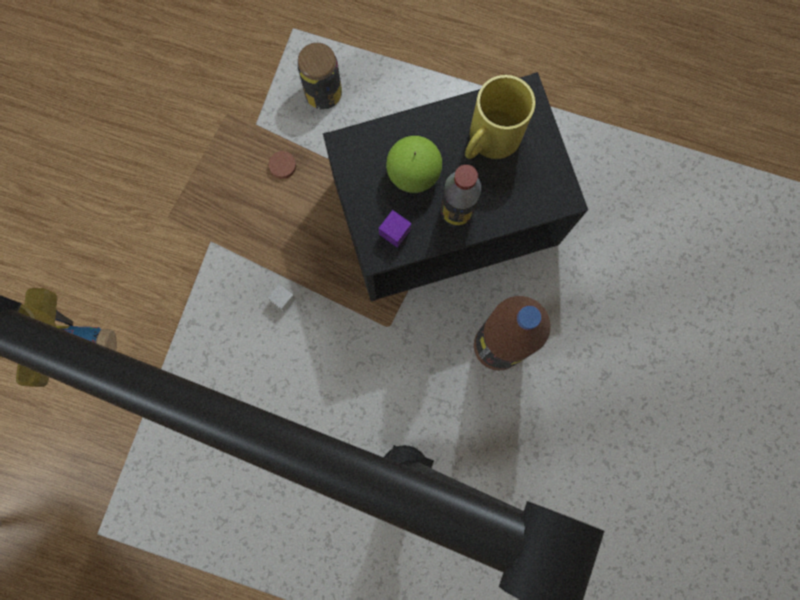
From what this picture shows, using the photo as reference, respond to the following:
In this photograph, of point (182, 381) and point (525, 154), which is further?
point (525, 154)

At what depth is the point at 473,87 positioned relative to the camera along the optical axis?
1.39 m

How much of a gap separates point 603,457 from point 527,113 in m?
0.59

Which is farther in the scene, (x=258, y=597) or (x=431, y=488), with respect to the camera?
(x=258, y=597)

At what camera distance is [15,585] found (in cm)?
200.4

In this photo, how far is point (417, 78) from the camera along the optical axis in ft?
4.58

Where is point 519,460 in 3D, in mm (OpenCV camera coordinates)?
(204, 273, 1267)

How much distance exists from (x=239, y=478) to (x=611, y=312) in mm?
706

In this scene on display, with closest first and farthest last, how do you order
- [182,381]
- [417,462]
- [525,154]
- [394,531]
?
[182,381], [417,462], [525,154], [394,531]

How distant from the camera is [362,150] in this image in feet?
3.76

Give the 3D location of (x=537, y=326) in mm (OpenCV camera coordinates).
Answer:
(189, 36, 1025)

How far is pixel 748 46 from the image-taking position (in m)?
2.31

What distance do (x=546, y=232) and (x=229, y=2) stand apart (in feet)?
4.95

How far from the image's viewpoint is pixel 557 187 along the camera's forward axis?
113.5 cm

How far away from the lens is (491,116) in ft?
3.78

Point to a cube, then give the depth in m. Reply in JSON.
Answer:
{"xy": [281, 297], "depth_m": 1.285}

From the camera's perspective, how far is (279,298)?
1285mm

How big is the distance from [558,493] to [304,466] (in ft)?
2.43

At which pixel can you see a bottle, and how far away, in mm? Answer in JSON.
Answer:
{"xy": [512, 333], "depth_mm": 1035}
